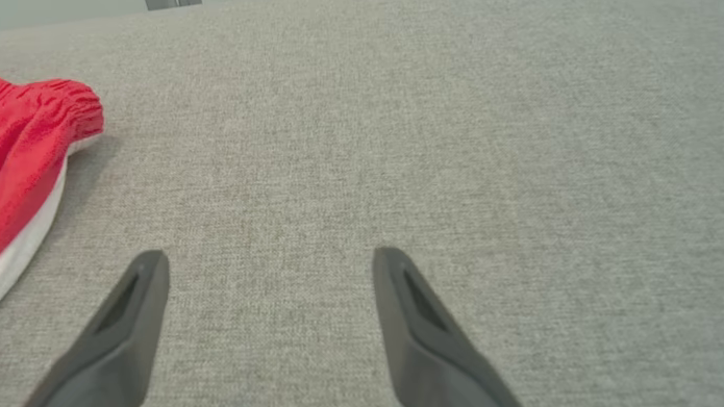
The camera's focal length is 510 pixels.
The surface at [241, 269] and the surface at [437, 403] are 3.7 in apart.
Looking through the camera, the surface at [184, 306] is about 5.9 in away.
The surface at [204, 141] and the surface at [650, 315] sit about 6.4 in from each other.
